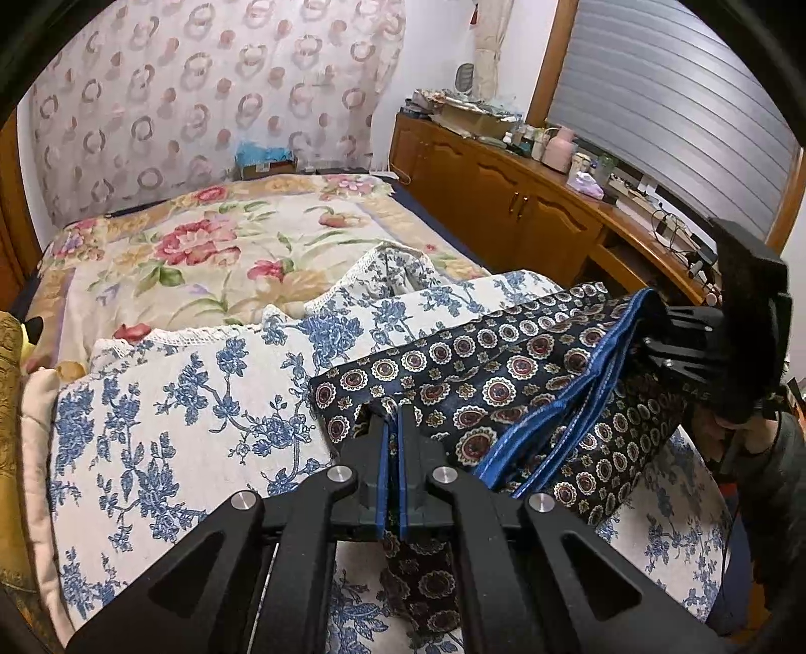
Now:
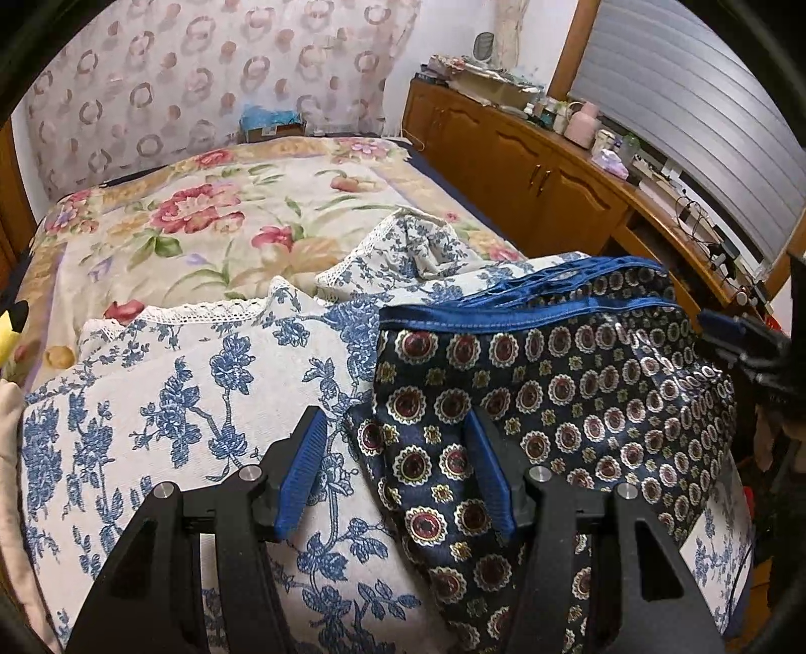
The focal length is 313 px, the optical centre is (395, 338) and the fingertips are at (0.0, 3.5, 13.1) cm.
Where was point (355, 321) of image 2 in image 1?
[320, 328]
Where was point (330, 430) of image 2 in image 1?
[298, 399]
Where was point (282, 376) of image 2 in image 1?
[266, 364]
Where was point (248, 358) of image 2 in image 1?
[243, 352]
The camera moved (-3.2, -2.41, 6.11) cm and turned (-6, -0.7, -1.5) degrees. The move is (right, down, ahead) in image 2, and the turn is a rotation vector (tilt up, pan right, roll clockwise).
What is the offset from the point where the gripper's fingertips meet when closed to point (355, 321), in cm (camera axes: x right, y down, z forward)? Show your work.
Match in image 1: (320, 328)
Lens distortion: too large to triangulate
Estimated depth: about 17.5 cm
Right of the camera = (x - centre x) * depth / focal length = (355 - 395) * 17.5 / 313 = -2.2 cm
Down from the camera = (y - centre y) * depth / focal length = (321 - 338) * 17.5 / 313 = -1.0 cm
Offset = (right, down, depth) - fingertips = (-2.2, -1.0, 17.5) - (0.0, 3.5, 13.1) = (-2.2, -4.5, 4.4) cm
Between the fingers? no
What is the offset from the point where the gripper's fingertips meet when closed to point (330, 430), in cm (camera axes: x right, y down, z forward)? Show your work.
Match in image 1: (298, 399)
Lens distortion: small
Without the rotation = (298, 399) rotated by (6, 0.7, 1.5) degrees = (302, 363)
Disparity in y = 363 - 430 = -67 px
Pixels from centre = 363 - 338 = 25 px
Depth = (focal length * move down - pixels from centre * move ahead) / disparity = (313 * (-2.41) - 25 * 6.11) / (-67) = (-754.33 - 152.75) / (-67) = -907.08 / (-67) = 13.5 cm
Right of the camera: about -2.9 cm
Down from the camera: about 4.1 cm
Offset = (right, down, depth) - fingertips = (-2.9, 4.1, 13.5) - (0.0, 3.5, 13.1) = (-2.9, 0.6, 0.4) cm
Between the fingers? maybe
